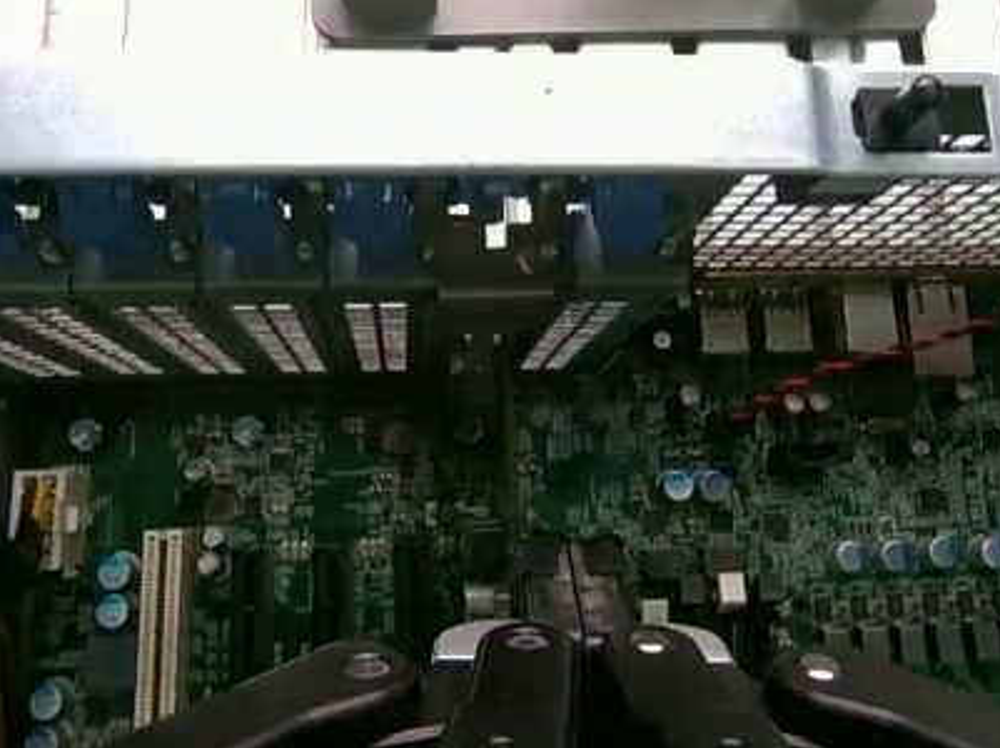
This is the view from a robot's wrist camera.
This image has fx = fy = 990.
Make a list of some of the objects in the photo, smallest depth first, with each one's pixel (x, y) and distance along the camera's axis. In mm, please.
blue plastic clip: [108, 218]; 151 mm
blue plastic clip: [245, 218]; 152 mm
blue plastic clip: [375, 218]; 156 mm
blue plastic clip: [627, 213]; 159 mm
white expansion slot: [168, 554]; 239 mm

